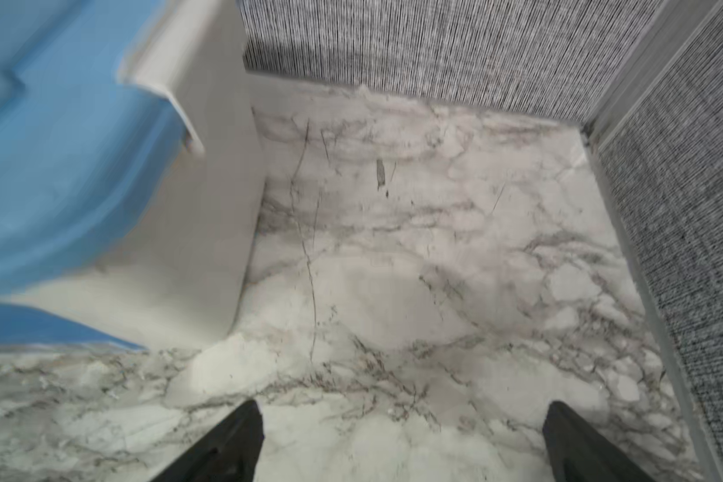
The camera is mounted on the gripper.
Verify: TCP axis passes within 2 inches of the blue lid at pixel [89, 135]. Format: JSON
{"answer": false}
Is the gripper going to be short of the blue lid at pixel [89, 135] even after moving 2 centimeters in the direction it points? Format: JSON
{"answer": true}
